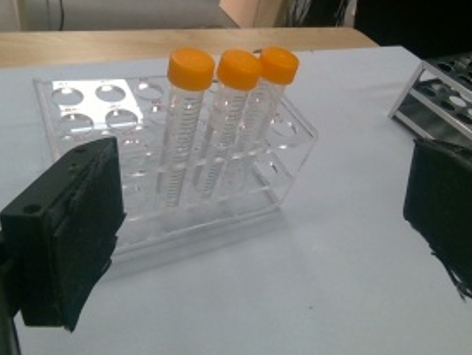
Operator: What width must the gripper clear to close on the orange cap at pixel column 192, row 66 in cm? Answer in a sentence.
Robot: For the orange cap at pixel column 192, row 66, the width is 1.9 centimeters.
Operator: Tell me how far into the scene the orange cap at pixel column 192, row 66 sits, measured from the camera. Answer in cm. Answer in a sentence.
Robot: The z-distance from the camera to the orange cap at pixel column 192, row 66 is 16.5 centimeters.
